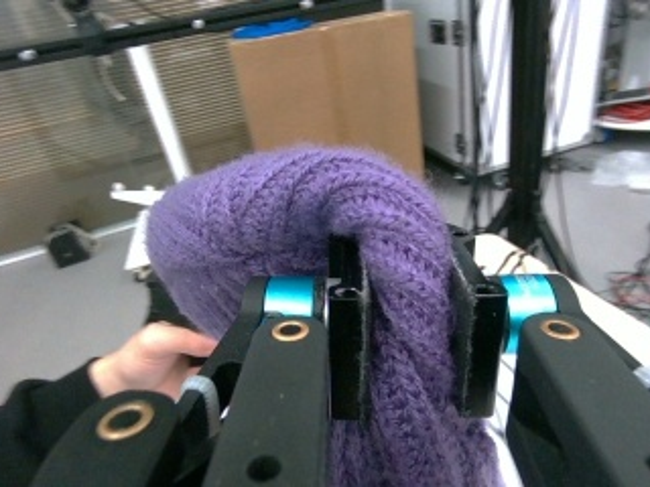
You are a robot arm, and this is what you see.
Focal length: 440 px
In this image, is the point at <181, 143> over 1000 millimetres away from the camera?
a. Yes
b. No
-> a
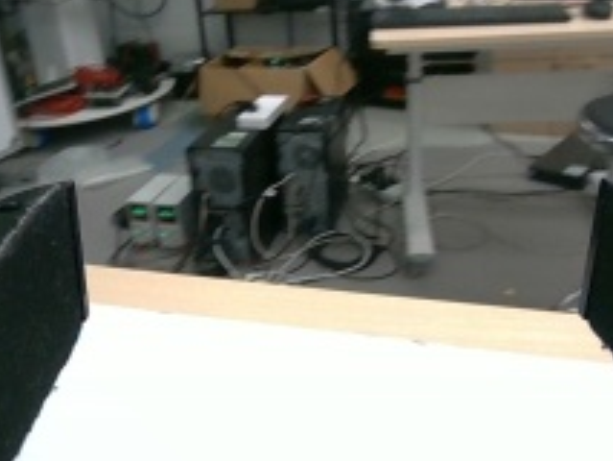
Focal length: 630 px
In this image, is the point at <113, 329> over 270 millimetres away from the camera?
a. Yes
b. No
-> a
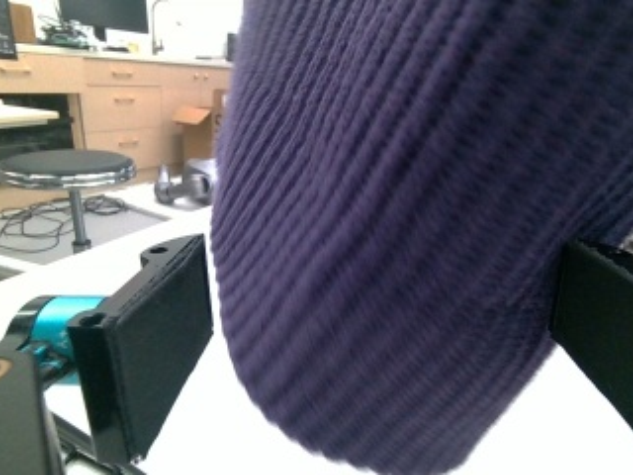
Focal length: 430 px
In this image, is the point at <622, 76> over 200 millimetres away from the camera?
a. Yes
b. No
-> b
